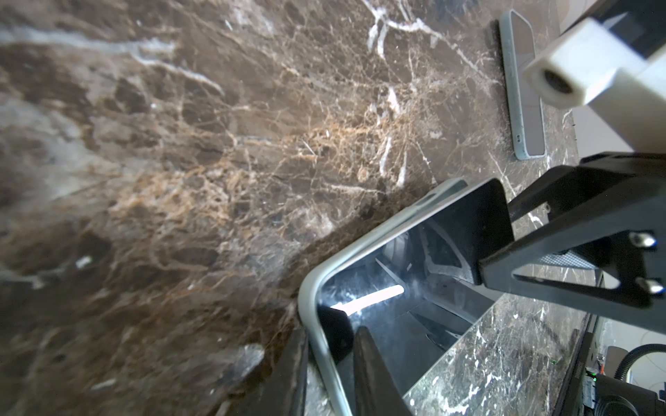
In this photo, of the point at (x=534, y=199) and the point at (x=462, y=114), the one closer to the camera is the point at (x=534, y=199).
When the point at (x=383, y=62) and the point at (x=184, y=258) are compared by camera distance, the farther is the point at (x=383, y=62).
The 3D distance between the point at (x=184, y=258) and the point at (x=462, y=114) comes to 214 mm.
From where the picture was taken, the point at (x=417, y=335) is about 122 mm away.
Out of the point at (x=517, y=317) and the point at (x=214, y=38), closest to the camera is the point at (x=214, y=38).
